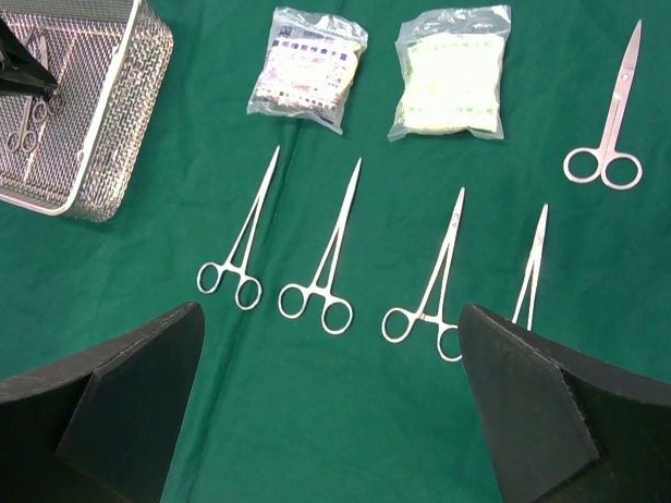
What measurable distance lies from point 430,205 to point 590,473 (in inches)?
12.00

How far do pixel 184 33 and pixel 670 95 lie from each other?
470 millimetres

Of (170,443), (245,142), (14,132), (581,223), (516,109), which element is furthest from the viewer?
(14,132)

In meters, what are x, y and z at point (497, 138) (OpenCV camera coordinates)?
(0.131, -0.091, 0.347)

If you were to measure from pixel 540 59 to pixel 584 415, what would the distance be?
359mm

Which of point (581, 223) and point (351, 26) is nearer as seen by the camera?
point (581, 223)

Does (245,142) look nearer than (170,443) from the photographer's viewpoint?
No

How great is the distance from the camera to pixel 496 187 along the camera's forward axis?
1.145 ft

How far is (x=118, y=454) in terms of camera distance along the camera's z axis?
9.1cm

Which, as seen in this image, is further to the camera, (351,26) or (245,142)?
(245,142)

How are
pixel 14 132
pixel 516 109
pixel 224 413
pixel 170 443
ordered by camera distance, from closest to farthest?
pixel 170 443
pixel 516 109
pixel 224 413
pixel 14 132

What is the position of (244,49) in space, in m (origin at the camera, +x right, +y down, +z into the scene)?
(-0.097, -0.214, 0.452)

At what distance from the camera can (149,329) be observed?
0.370 ft

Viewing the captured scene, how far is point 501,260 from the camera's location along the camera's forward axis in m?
0.34

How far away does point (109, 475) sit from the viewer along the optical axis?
88 mm

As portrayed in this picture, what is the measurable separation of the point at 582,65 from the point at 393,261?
0.22 metres

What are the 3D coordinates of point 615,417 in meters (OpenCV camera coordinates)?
(0.043, 0.025, 0.065)

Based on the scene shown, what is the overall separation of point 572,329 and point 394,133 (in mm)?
209

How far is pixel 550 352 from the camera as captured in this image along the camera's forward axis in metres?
0.10

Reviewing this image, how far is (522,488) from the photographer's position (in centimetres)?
9.8

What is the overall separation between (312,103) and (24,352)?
435 mm

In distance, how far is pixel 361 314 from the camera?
0.37 meters

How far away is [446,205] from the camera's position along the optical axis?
36.0 cm
